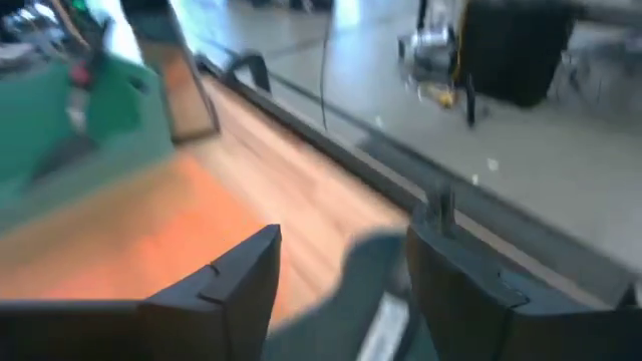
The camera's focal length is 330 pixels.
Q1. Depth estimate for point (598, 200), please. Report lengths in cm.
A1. I'd say 140.5cm.

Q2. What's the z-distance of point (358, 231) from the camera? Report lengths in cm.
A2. Around 33.5cm.

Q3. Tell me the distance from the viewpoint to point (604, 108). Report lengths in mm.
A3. It's 1935mm away.

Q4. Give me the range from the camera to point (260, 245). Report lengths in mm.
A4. Maybe 85mm.

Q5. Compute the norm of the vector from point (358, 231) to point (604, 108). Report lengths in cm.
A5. It's about 237.6cm.

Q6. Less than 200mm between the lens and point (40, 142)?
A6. no

